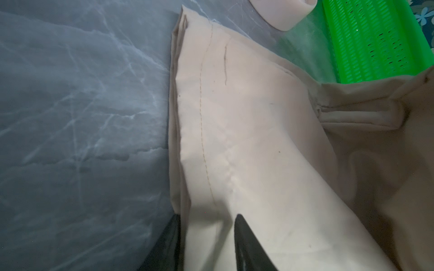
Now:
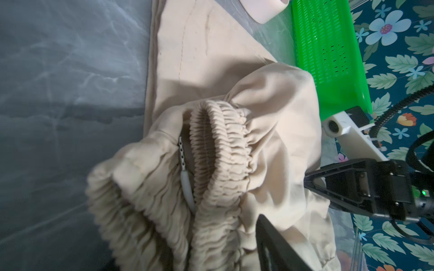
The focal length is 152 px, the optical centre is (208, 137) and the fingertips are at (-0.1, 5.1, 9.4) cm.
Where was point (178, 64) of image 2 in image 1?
[198, 101]
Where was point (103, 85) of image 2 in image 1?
[121, 123]
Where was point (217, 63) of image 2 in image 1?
[238, 90]
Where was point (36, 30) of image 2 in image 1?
[67, 85]
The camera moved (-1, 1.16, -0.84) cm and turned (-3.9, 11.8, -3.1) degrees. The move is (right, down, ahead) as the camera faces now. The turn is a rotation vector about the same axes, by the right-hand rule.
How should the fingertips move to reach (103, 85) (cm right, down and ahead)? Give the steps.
Same point in image 1: (121, 123)
Lens distortion: small
With the camera's turn undone = (121, 123) rotated by (3.9, -11.8, 3.1) degrees = (73, 103)
Disparity in x = 73 - 103 = -30 px
Pixels from centre = 73 - 208 = -135 px
Depth = (focal length * move right - pixels from centre * move ahead) / disparity = (152 * (-1) - (-135) * (-0.84)) / (-30) = (-152 - 113.4) / (-30) = -265.4 / (-30) = 8.8 cm
Right of the camera ~ -6.1 cm
Down from the camera ~ -2.8 cm
From the fingertips = (right, down, depth) - fingertips = (-6.1, -2.8, 8.8) - (-0.1, 5.1, 9.4) = (-6.0, -7.9, -0.6) cm
Between the fingers? no
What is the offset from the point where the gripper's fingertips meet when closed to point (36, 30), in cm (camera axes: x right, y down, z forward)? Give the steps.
Same point in image 1: (67, 85)
Lens distortion: small
With the camera's turn undone = (67, 85) rotated by (3.9, -11.8, 3.1) degrees = (-8, 46)
Disparity in x = -8 - 36 = -44 px
Pixels from centre = -8 - 208 = -216 px
Depth = (focal length * move right - pixels from centre * move ahead) / disparity = (152 * (-1) - (-216) * (-0.84)) / (-44) = (-152 - 181.44) / (-44) = -333.44 / (-44) = 7.6 cm
Right of the camera ~ -8.6 cm
Down from the camera ~ -5.0 cm
From the fingertips = (right, down, depth) - fingertips = (-8.6, -5.0, 7.6) - (-0.1, 5.1, 9.4) = (-8.5, -10.1, -1.8) cm
Between the fingers? no
